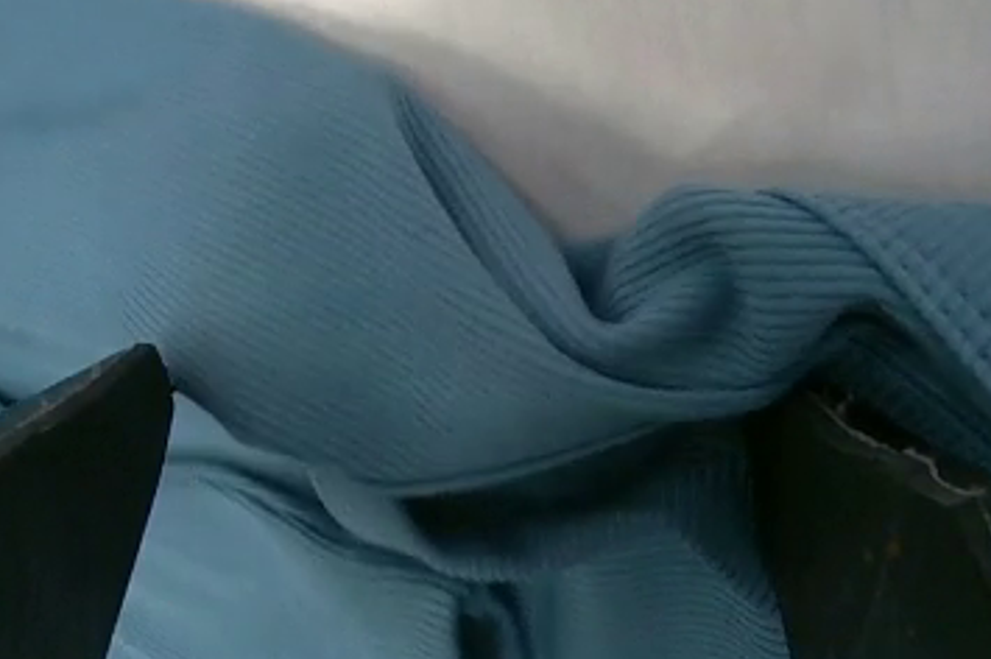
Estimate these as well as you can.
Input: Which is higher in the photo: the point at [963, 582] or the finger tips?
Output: The finger tips.
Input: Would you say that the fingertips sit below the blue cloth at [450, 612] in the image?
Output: No.
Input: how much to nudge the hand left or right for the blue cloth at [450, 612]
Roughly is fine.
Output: Left by 2 millimetres.
